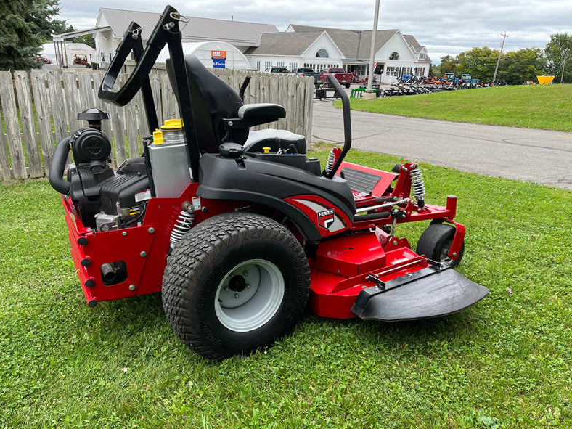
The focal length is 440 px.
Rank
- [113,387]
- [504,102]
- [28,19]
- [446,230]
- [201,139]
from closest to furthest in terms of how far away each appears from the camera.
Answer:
[113,387] < [201,139] < [446,230] < [28,19] < [504,102]

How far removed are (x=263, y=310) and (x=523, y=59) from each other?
8161cm

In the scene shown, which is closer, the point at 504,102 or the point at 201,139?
the point at 201,139

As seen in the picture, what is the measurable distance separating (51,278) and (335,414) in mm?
2681

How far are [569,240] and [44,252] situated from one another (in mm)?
5253

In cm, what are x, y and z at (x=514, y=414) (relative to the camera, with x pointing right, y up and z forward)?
(122, -107, 237)

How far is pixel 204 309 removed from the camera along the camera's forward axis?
2.50 meters

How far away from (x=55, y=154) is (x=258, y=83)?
5.82m

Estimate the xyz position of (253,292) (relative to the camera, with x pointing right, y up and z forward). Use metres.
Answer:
(-0.21, -0.51, 2.90)

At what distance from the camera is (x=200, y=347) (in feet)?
8.43

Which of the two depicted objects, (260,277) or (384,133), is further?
(384,133)

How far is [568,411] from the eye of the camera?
2.38 m

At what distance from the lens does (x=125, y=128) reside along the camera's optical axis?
24.2 ft

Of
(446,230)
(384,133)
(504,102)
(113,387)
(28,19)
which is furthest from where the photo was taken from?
(504,102)

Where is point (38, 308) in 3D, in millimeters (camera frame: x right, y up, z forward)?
(-1823, -690, 3270)

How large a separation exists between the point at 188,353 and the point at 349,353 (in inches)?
40.2

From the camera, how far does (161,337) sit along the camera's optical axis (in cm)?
293

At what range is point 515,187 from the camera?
666 centimetres

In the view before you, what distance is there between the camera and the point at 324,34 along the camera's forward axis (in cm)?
5489

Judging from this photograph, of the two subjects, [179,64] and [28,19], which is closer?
[179,64]

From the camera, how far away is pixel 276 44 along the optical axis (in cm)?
5576

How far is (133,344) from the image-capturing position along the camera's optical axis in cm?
288

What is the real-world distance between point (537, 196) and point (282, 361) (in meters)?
5.13
